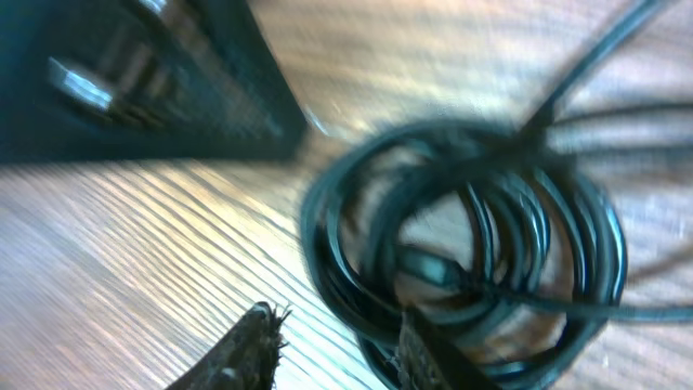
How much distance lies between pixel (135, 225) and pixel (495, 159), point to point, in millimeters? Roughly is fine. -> 176 millimeters
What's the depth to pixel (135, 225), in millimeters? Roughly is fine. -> 183 millimeters
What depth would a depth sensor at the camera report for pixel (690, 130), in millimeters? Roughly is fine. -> 121 millimeters
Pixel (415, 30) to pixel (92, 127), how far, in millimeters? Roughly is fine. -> 128 millimeters
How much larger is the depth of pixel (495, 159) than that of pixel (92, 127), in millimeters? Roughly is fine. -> 65 millimeters
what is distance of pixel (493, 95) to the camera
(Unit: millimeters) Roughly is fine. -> 139 millimeters
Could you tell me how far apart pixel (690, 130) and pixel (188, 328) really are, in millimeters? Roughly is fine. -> 219 millimeters
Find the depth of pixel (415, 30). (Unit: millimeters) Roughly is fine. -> 150 millimeters
